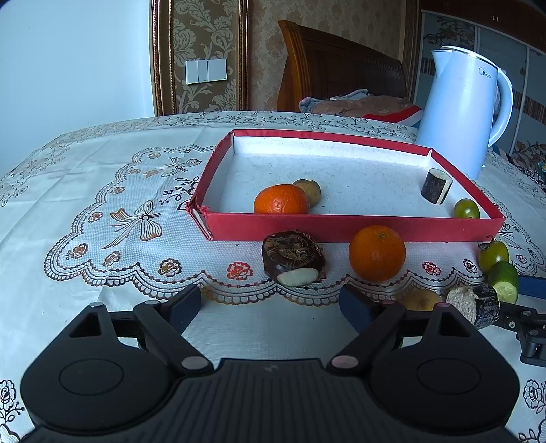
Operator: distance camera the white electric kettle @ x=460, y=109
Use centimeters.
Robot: 30.6
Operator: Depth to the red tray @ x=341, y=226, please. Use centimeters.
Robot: 18.7
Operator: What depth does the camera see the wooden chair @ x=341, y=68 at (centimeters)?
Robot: 124.6
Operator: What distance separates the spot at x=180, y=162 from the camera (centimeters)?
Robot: 32.1
